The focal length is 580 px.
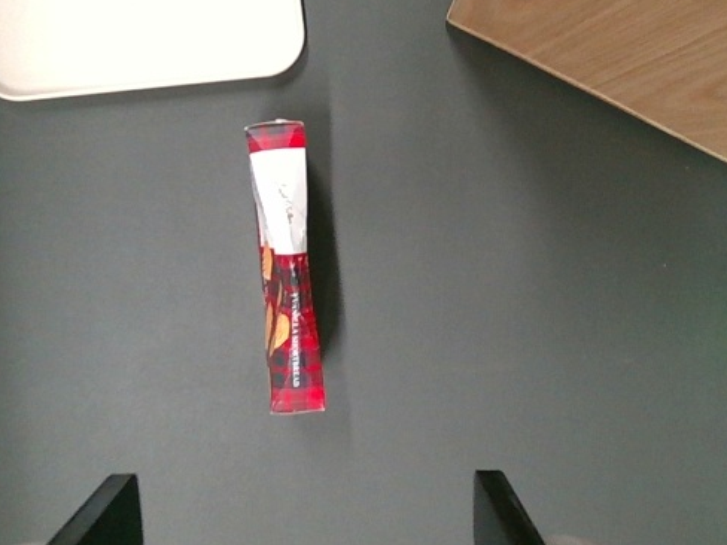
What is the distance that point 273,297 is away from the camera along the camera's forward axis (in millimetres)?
446

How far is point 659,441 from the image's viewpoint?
579 millimetres

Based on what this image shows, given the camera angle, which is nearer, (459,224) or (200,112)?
(200,112)

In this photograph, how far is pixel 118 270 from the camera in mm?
492

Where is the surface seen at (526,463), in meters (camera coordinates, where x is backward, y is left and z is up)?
(-0.563, -0.160, -0.188)

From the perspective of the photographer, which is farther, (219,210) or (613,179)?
(613,179)

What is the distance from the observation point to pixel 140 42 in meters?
0.469

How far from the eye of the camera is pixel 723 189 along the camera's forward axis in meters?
0.553

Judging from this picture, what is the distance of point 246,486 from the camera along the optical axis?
1.736 ft

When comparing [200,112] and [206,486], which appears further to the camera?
[206,486]

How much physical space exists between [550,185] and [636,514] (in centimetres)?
34.8

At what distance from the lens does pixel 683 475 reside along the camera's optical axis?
0.587 metres

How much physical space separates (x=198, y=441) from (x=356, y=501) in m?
0.160

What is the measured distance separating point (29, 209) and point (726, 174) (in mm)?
626

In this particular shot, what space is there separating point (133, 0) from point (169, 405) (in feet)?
1.123

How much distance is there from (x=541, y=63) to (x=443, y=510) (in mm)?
419

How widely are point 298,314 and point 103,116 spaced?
0.797ft

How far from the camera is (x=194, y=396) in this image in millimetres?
513

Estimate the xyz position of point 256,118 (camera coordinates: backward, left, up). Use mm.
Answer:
(-492, 91, 130)

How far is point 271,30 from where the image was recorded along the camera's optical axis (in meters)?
0.479

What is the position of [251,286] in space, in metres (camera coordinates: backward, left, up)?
(-0.508, 0.100, -0.013)
